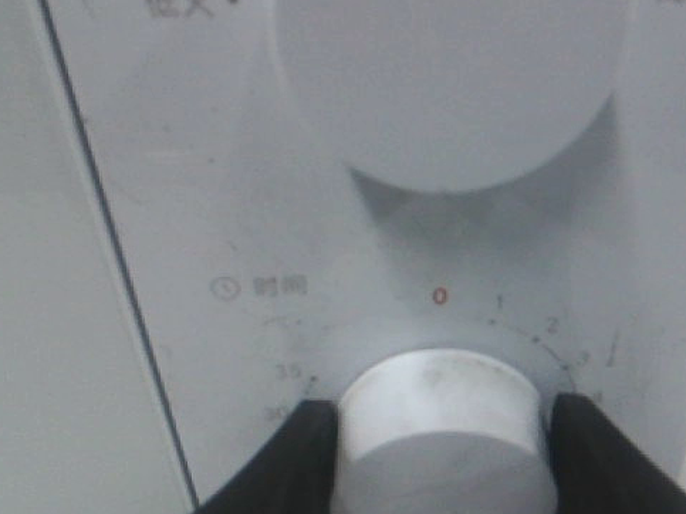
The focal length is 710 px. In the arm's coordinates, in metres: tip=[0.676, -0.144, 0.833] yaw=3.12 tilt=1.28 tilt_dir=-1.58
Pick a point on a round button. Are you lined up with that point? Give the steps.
Round button: at (445, 70)
Going straight down, the gripper lands at: (436, 446)
Gap right in the picture ≈ 0.003 m
Gap up in the picture ≈ -0.006 m (measured in the arm's xy plane; from this camera angle, the point appears above the landing spot)
Picture right, in the arm's axes = (cos(yaw), sin(yaw)) = (cos(3.12), sin(3.12)) = (-1.000, 0.022)
Picture up, in the arm's axes = (-sin(yaw), cos(yaw)) = (-0.022, -1.000)
Move = gap right × picture right + gap up × picture up = 0.003 × (-1.000, 0.022) + (-0.006) × (-0.022, -1.000) = (-0.003, 0.006) m
Goal = tip + move = (0.676, -0.144) + (-0.003, 0.006) = (0.673, -0.138) m
Length of the move = √((-0.003)² + 0.006²) = 0.007 m
Lined up (within 0.02 m)? 0.007 < 0.02, so yes
